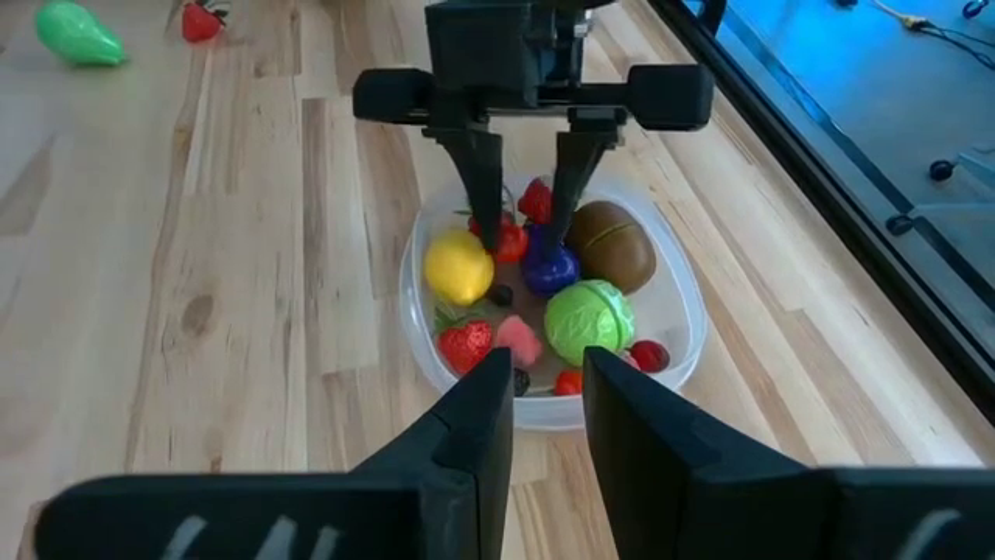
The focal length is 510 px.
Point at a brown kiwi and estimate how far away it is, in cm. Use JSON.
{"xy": [613, 238], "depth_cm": 31.2}
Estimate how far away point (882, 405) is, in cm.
31.8
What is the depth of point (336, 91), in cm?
46.9
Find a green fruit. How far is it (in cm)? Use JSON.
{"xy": [76, 31], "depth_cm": 42.1}
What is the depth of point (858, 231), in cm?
39.0
